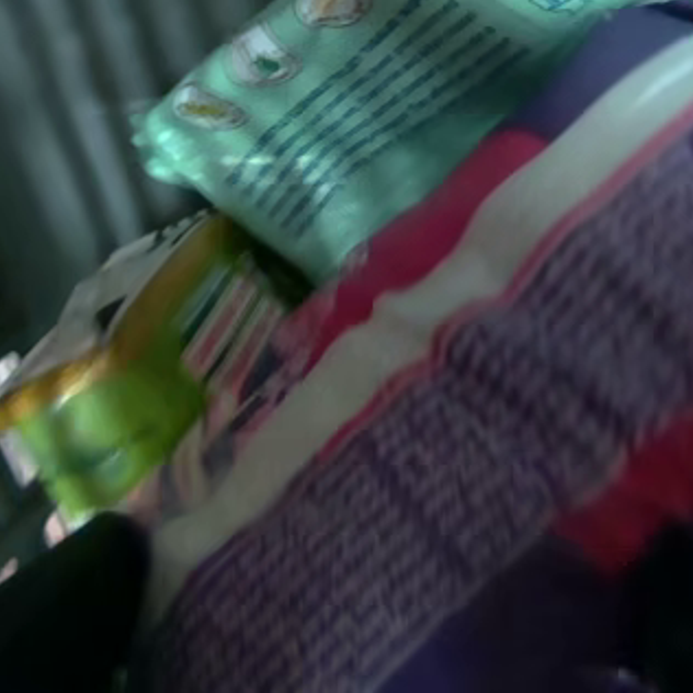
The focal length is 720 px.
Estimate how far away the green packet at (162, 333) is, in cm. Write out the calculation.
Physical size ≈ 5.5 cm
Opposite edges: (34, 456), (254, 245)
Apparent size = sqrt((254 - 34)^2 + (456 - 245)^2) = 305 px
Distance = focal length * physical size / apparent size = 720 * 5.5 / 305 = 13.0 cm
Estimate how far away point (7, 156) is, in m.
0.147
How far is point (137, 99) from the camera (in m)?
0.143
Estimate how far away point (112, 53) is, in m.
0.140
